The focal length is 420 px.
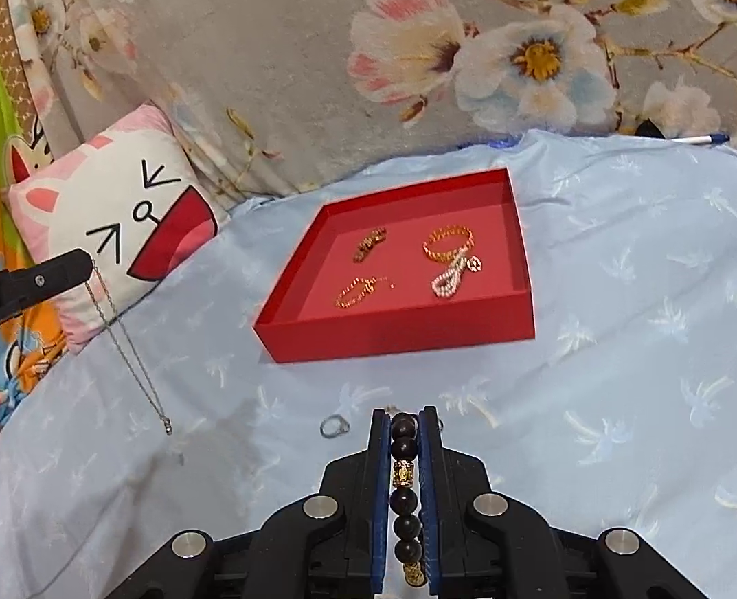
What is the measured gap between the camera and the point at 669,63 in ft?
1.296

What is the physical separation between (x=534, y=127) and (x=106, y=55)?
0.769 m

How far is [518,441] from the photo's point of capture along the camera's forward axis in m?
0.254

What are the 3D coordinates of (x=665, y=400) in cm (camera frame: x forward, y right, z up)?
(23.1, 19.9, -6.7)

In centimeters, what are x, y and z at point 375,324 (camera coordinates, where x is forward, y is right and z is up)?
(34.1, 0.5, -2.0)

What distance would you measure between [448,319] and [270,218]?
42.2cm

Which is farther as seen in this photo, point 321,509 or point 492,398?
point 492,398

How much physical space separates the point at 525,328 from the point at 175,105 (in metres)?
0.722

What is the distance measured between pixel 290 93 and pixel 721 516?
705 mm

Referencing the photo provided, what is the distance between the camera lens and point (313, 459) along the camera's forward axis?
0.974 feet

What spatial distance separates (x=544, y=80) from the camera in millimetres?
488

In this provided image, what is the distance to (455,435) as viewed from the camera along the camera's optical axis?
0.900 feet

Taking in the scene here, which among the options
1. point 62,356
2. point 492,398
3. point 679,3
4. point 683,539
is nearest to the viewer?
point 683,539

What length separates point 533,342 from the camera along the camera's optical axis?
12.50 inches

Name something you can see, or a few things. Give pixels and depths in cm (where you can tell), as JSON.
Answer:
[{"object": "dark bead bracelet", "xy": [405, 496]}, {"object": "chain", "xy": [129, 352]}, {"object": "cat-face pillow", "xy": [129, 222], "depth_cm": 61.5}, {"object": "red tray", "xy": [397, 332], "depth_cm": 34.2}, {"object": "silver ring", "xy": [335, 426]}]

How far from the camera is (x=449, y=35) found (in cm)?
47.9

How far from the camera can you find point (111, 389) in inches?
18.30

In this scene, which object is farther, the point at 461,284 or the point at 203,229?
the point at 203,229
